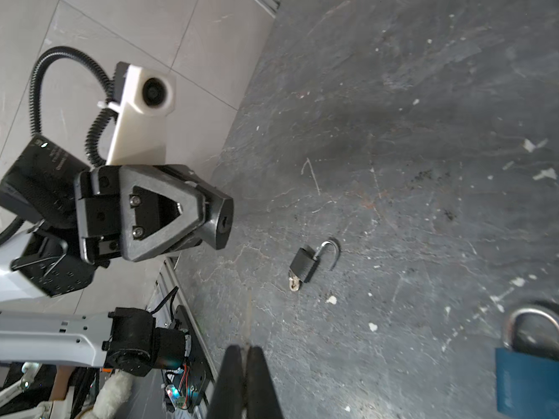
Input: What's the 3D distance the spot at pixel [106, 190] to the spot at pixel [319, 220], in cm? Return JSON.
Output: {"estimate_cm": 25.2}
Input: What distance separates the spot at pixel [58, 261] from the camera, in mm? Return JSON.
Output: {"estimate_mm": 255}
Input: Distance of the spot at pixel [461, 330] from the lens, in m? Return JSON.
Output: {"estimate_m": 0.230}
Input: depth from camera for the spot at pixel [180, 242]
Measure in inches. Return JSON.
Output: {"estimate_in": 7.8}
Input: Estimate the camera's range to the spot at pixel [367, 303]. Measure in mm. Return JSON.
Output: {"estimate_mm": 289}
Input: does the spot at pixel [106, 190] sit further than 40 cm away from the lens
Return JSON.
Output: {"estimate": false}
